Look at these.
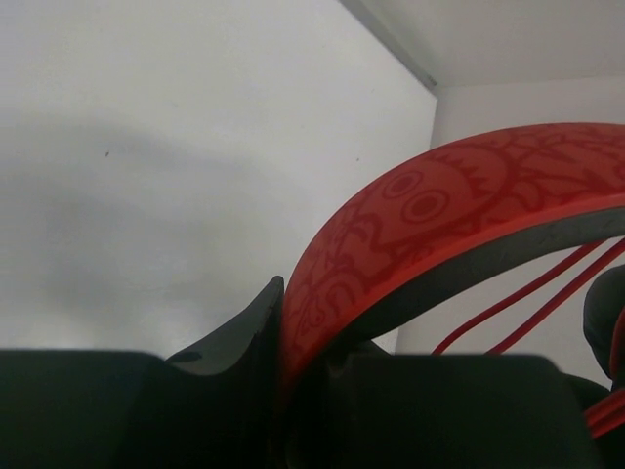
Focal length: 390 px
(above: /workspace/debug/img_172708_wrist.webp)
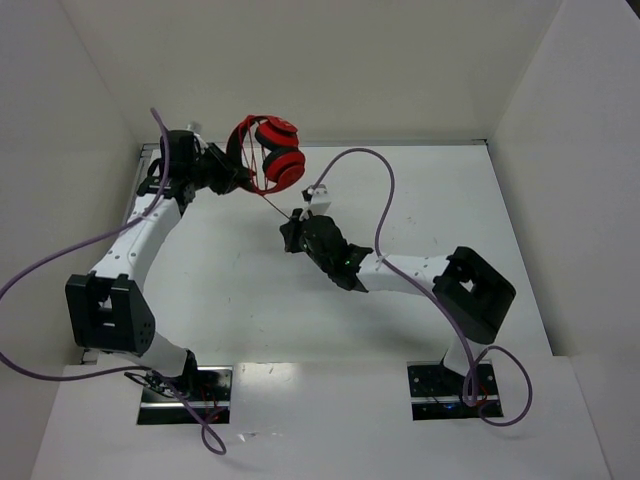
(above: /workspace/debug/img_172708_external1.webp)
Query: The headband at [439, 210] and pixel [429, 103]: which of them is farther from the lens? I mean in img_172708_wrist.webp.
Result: pixel [429, 103]
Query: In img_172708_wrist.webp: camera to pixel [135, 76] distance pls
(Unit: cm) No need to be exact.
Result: approximately 32 centimetres
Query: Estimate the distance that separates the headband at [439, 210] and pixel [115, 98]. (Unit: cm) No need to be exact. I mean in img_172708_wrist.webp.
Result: approximately 33 centimetres
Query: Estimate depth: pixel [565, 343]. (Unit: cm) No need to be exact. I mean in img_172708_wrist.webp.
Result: approximately 71 centimetres
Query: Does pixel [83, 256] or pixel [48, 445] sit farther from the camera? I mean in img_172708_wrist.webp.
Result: pixel [83, 256]
